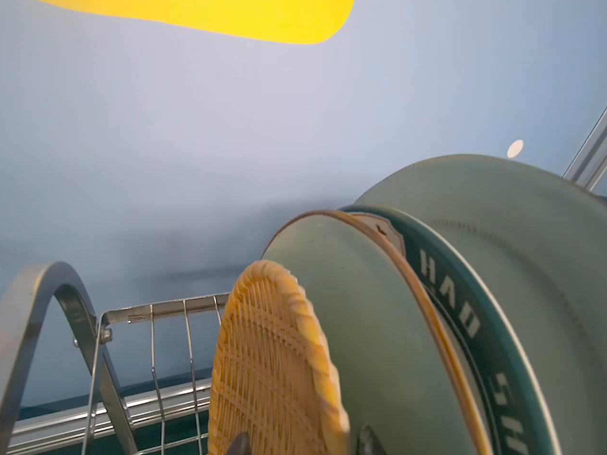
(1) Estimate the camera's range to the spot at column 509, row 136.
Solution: 43.5 centimetres
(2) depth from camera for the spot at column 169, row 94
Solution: 26.5 centimetres
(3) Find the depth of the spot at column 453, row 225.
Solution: 15.2 centimetres
